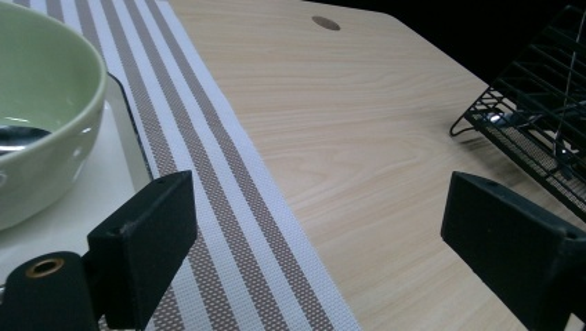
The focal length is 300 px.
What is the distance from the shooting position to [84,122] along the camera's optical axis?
0.379 ft

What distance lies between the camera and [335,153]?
258 mm

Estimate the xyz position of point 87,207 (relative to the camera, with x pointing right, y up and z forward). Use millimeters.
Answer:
(-108, -22, 157)

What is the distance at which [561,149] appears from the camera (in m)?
0.309

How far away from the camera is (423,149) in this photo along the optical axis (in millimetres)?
309

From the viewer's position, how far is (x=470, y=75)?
54.5cm

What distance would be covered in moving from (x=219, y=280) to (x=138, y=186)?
7.0 centimetres

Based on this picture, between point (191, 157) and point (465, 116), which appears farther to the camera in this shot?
point (465, 116)

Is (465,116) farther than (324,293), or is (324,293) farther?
(465,116)

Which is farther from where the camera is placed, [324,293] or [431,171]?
[431,171]

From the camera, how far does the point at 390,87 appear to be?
1.276 feet

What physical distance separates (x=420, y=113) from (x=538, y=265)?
32.7 centimetres

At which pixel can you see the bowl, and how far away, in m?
(35, 104), 0.166 m

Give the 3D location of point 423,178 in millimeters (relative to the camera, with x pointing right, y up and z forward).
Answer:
(119, -12, 274)

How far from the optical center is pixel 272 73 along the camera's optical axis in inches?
12.52

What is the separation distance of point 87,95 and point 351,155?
0.194 m

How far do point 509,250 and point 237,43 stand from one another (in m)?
0.334

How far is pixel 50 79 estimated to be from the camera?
0.528ft
